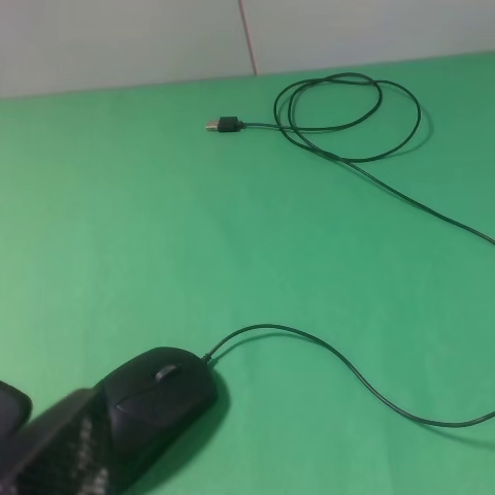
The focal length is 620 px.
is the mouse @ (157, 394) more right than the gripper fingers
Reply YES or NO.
NO
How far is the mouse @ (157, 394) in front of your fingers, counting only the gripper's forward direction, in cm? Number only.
22.3
